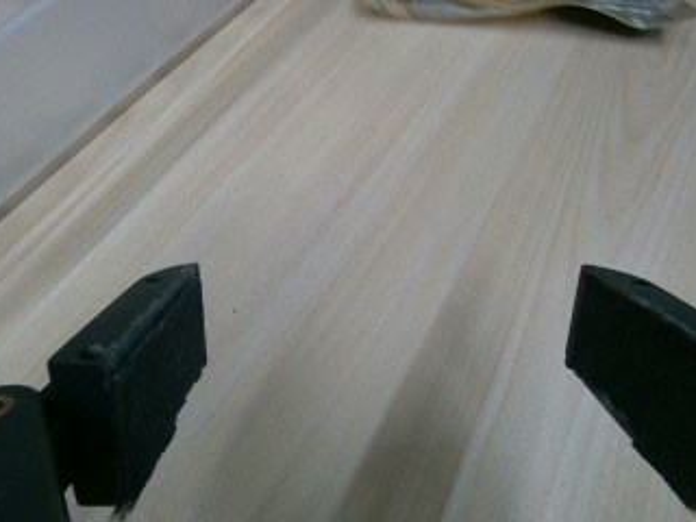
**Quick one: pixel (357, 127) or pixel (9, 244), which is farther out from the camera?**
Pixel (357, 127)

**Camera distance of pixel (307, 135)?**
17.1 centimetres

**From the camera's viewpoint, is pixel (290, 177) closer in than pixel (603, 27)?**
Yes

**Distance of pixel (325, 194) from the lens?**
16.0 centimetres

**What depth would a depth sensor at the camera report for pixel (466, 427)?**
12.8 centimetres

**In the actual world, pixel (466, 427) is how far from pixel (9, 244)?**
14.4 centimetres

